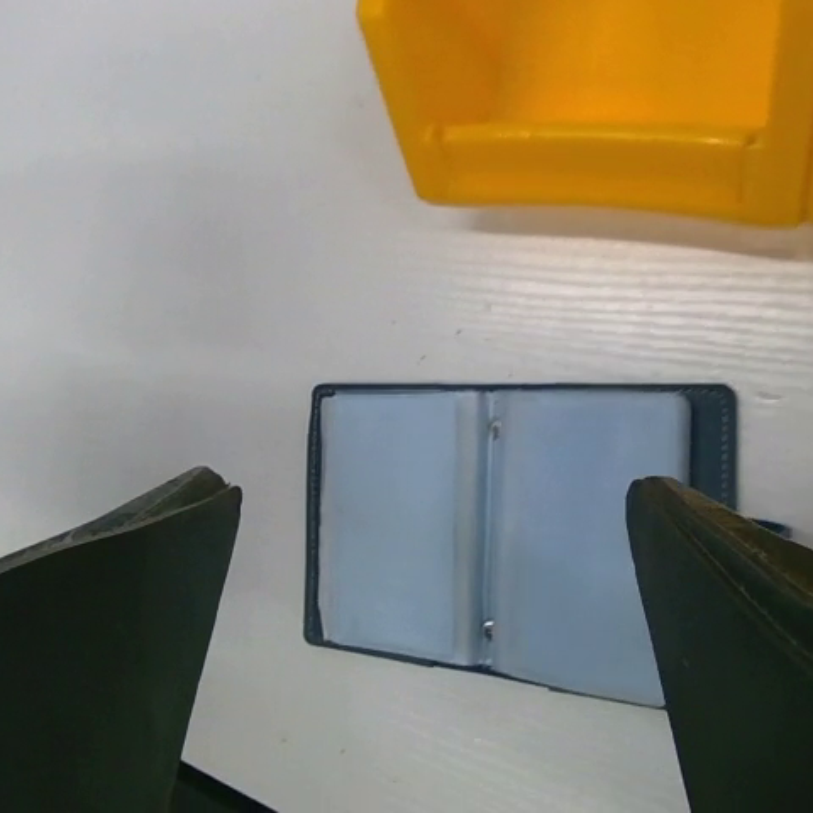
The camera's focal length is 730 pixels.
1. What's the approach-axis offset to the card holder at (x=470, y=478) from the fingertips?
6.7 cm
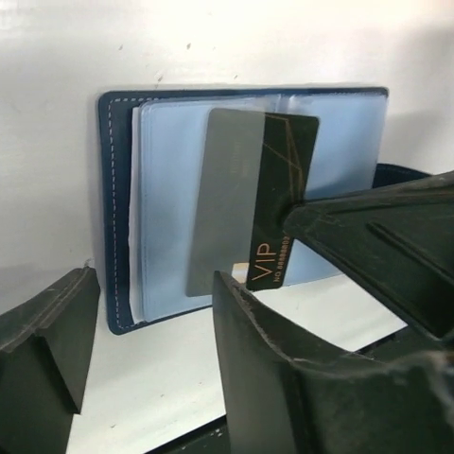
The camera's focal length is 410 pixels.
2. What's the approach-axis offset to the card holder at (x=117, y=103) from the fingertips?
4.9 cm
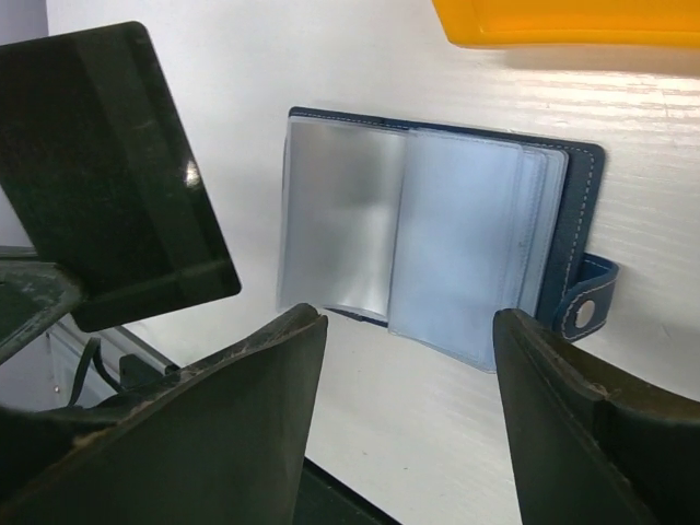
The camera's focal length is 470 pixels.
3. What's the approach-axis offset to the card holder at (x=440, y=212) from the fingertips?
6.8 cm
